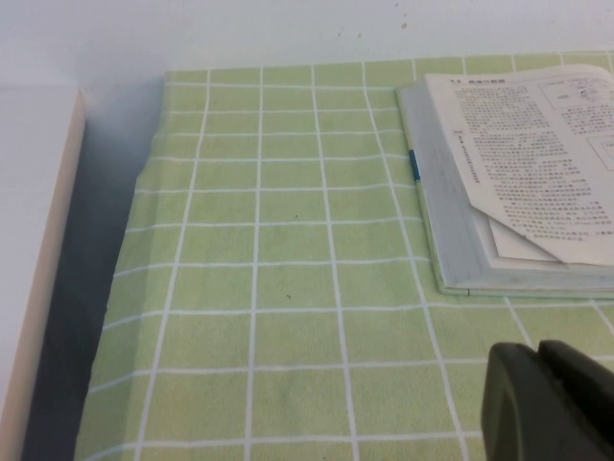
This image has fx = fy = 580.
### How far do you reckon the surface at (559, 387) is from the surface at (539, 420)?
0.5 inches.

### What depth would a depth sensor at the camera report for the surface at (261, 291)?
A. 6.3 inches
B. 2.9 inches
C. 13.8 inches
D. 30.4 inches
C

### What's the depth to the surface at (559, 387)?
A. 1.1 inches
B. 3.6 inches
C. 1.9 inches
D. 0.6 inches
B

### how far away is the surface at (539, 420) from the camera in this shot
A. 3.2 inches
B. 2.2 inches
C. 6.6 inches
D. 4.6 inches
A

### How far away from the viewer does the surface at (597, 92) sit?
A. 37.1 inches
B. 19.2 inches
B

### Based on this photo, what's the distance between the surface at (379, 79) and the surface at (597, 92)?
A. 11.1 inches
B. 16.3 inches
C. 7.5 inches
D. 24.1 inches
C

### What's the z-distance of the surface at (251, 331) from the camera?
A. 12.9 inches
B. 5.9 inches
A

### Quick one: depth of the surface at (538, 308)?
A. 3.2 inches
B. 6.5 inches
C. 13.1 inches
C

